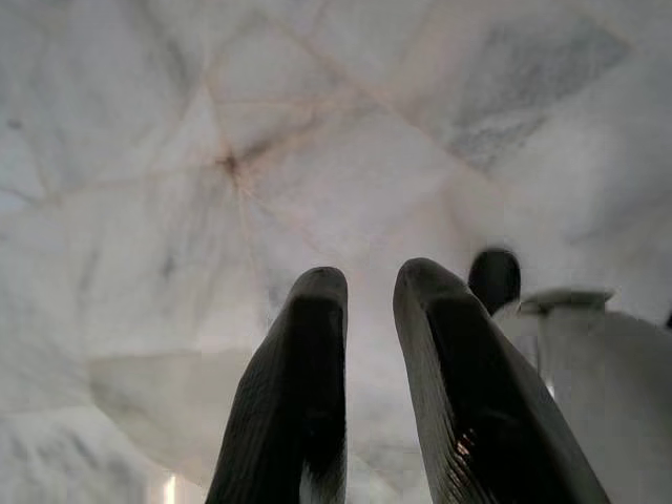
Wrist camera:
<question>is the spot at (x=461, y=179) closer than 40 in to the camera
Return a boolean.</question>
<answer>True</answer>
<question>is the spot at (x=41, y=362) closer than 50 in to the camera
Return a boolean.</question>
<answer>True</answer>
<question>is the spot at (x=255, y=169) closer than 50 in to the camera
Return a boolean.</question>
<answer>True</answer>
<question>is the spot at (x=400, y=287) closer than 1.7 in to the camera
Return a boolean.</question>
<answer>False</answer>
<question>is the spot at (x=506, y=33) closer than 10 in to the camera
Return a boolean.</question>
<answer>False</answer>
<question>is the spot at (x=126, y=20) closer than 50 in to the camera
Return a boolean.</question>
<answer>True</answer>
